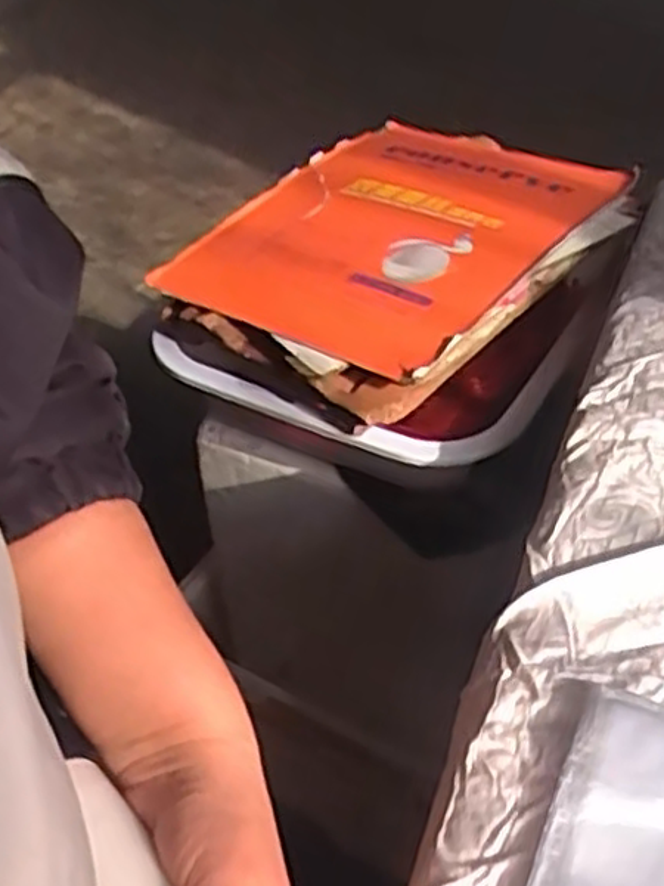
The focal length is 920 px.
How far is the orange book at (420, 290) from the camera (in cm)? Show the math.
Edges: (147, 283), (635, 171)
Physical span ≈ 37.8 cm
Apparent span = sqrt((635 - 147)^2 + (283 - 171)^2) = 501 px
Distance from the camera = focal length * physical span / apparent span = 920 * 37.8 / 501 = 69.4 cm
